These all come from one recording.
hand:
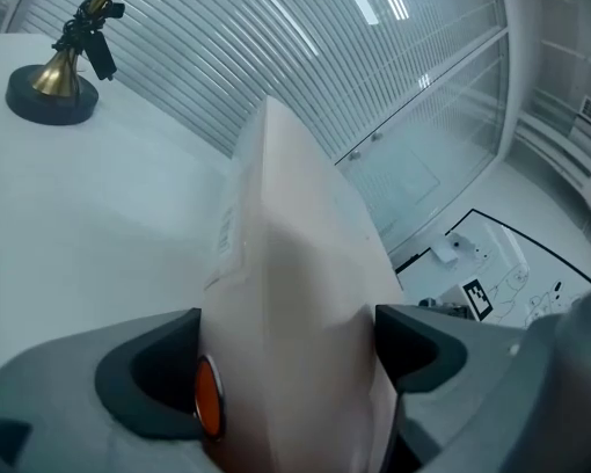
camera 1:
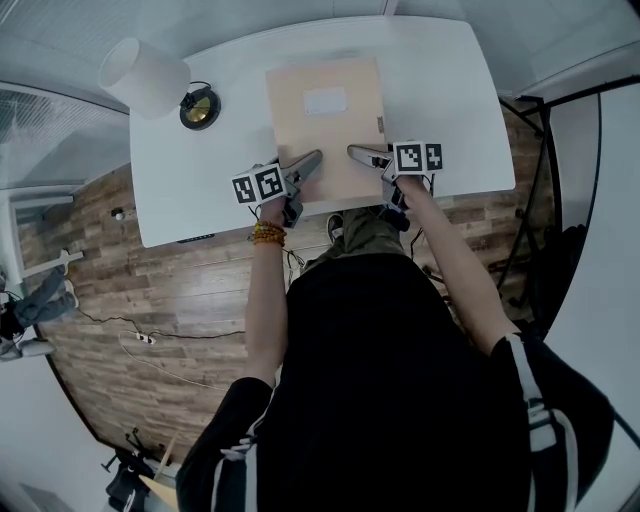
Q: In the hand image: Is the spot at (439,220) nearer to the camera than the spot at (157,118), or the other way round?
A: The closer one is the spot at (157,118).
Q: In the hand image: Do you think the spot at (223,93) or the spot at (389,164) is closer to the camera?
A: Should be the spot at (223,93).
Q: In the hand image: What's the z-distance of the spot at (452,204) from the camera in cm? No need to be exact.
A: The spot at (452,204) sits about 113 centimeters away.
